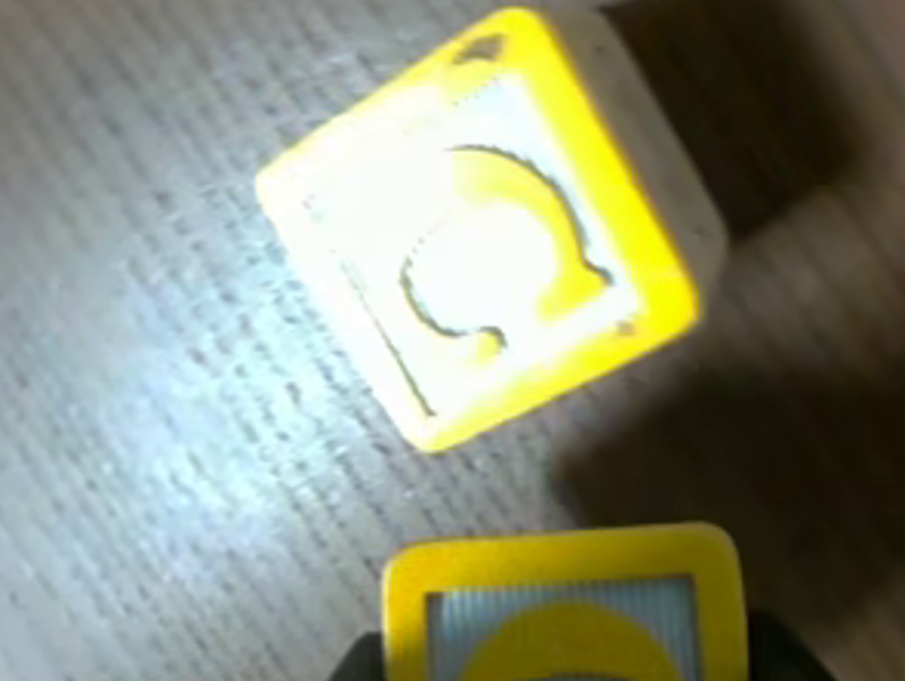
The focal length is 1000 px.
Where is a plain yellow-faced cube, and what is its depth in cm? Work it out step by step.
Pixel: (494, 211)
Opposite edges: (410, 68), (585, 380)
Size in pixels = sqrt((585 - 410)^2 + (380 - 68)^2) = 358 px
True size: about 3.0 cm
Distance from the camera = focal length * true size / size in pixels = 1000 * 3.0 / 358 = 8.4 cm
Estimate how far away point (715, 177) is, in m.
0.107
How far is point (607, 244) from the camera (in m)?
0.081
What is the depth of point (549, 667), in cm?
8.2
